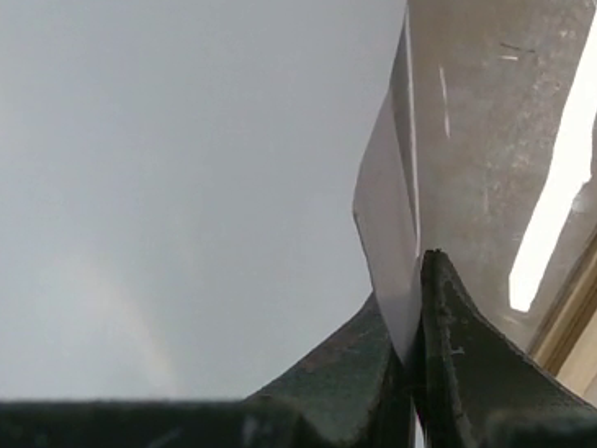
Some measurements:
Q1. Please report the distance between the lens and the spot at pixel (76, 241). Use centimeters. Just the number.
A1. 29.2

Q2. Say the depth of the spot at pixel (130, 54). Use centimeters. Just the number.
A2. 25.0

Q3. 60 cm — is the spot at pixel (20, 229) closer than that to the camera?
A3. Yep

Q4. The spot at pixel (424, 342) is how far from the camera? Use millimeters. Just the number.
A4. 96

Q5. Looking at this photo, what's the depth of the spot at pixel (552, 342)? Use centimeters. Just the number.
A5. 28.3

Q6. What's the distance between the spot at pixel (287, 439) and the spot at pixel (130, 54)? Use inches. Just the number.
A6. 9.1

